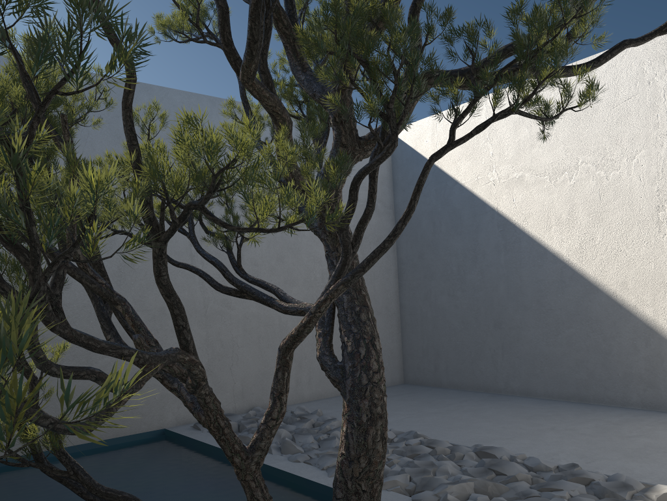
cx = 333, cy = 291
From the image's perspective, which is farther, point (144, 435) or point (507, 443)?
point (144, 435)

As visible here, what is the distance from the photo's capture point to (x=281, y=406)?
1.70 meters

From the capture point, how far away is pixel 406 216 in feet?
4.78

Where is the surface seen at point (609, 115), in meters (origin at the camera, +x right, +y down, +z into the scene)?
(2.13, -1.37, 4.45)

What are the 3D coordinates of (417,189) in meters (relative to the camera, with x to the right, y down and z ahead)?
(0.21, -0.26, 1.44)

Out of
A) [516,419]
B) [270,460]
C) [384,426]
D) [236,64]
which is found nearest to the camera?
[236,64]

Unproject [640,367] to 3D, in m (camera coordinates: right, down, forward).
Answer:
(2.31, 0.56, 4.33)

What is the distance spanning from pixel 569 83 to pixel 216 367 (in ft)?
13.2

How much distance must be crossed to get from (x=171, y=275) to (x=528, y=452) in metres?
2.97

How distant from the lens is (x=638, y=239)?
170 inches

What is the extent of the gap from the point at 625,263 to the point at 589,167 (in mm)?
814

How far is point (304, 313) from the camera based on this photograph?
218 cm

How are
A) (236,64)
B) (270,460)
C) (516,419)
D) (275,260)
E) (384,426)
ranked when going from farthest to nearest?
(275,260)
(516,419)
(270,460)
(384,426)
(236,64)

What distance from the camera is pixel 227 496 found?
301 centimetres

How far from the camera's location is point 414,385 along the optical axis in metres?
6.06

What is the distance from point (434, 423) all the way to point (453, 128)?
315cm

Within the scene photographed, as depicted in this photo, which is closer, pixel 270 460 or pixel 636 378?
pixel 270 460

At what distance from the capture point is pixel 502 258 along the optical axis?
524 cm

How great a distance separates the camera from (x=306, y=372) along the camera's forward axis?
546cm

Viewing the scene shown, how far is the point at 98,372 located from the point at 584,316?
4.48 metres

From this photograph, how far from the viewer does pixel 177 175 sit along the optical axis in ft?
3.46

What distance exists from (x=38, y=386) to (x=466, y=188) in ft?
18.0

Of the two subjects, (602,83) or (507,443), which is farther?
(602,83)
